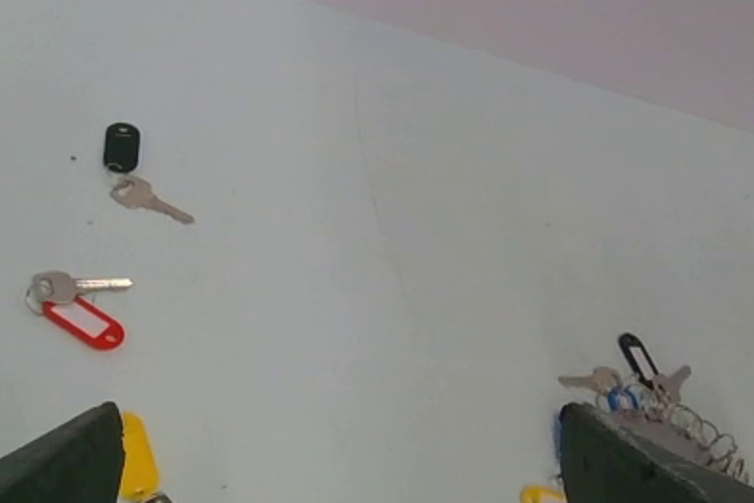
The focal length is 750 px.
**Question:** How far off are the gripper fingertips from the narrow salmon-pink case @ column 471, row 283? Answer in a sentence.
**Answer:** I can't tell, because I don't see any narrow salmon-pink case.

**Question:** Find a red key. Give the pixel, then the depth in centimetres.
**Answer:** column 77, row 310, 41.7 centimetres

